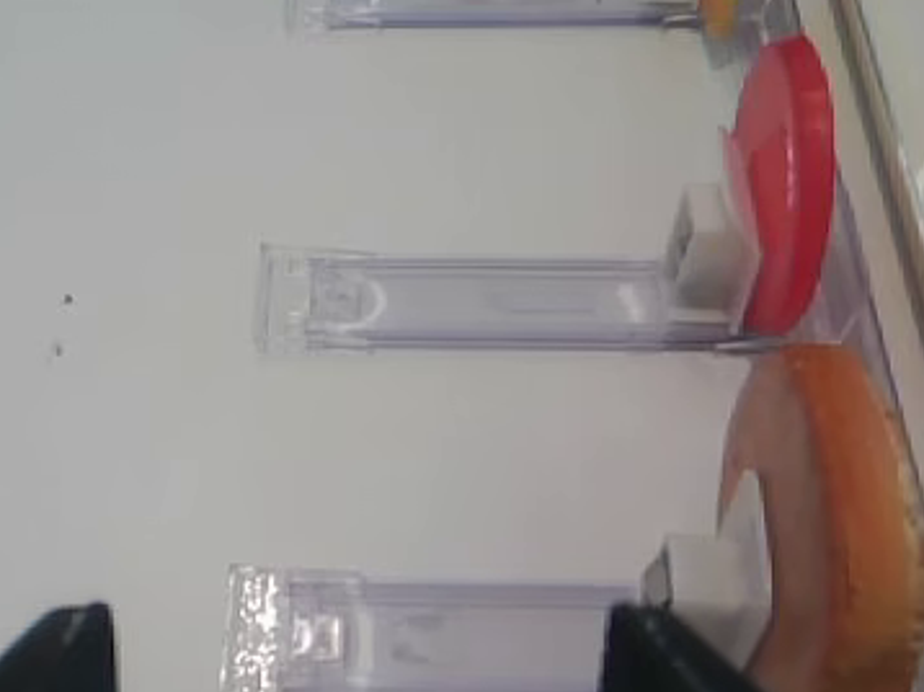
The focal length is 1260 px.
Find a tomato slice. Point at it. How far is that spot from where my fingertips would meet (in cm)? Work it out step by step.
Where the fingertips would meet: pixel (359, 652), depth ≈ 12.1 cm
Tomato slice: pixel (785, 187), depth ≈ 33.5 cm
Ahead = object depth - fingertip depth = 33.5 - 12.1 = 21.4 cm
Right of the fingertips ≈ 11.4 cm
Down from the fingertips ≈ -7.4 cm
Total distance = √(ahead² + right² + down²) = √(21.4² + 11.4² + (-7.4)²) = 25.4 cm
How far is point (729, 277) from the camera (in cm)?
36.8
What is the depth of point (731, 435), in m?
0.32
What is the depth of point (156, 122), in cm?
45.3
